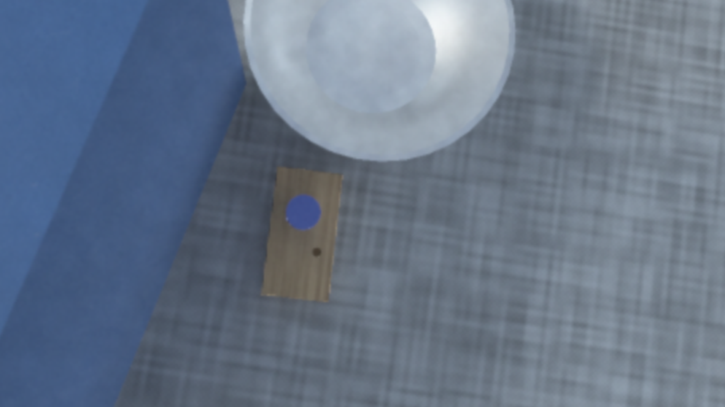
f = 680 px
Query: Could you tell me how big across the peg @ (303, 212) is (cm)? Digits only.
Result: 1.6
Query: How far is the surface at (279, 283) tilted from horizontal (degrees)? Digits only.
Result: 0
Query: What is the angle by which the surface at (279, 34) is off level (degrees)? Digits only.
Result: 50
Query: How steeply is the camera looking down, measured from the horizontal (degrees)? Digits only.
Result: 82
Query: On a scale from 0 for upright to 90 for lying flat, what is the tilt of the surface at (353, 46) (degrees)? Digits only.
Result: 90
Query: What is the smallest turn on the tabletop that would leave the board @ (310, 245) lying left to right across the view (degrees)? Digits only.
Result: 84
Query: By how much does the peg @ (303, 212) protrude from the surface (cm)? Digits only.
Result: 1.2
